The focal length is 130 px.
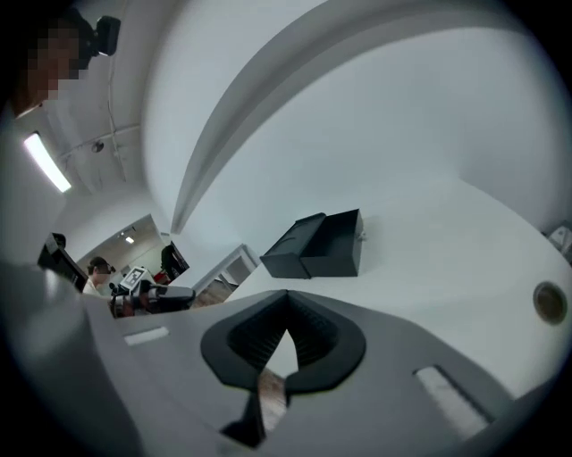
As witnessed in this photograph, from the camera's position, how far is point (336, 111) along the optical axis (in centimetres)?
37.1

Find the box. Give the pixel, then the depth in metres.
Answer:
[317,243], 0.379 metres

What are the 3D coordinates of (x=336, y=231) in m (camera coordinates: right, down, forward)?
(0.166, 0.022, 0.434)

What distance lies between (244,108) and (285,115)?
23.0 centimetres

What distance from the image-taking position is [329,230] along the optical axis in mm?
450

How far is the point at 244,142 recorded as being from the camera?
604 millimetres

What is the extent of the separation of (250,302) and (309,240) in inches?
11.18

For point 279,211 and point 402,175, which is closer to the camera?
point 402,175

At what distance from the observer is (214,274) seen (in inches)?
33.66

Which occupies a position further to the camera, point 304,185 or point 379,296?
point 304,185

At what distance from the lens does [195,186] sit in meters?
1.00

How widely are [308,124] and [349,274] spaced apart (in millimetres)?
523

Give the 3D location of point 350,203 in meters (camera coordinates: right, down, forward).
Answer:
(0.267, -0.092, 0.527)

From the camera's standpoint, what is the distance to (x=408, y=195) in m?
0.38

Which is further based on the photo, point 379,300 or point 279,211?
point 279,211

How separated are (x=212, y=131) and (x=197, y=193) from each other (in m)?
0.65

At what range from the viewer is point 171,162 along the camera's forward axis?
801mm

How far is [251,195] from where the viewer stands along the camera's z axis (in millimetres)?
759
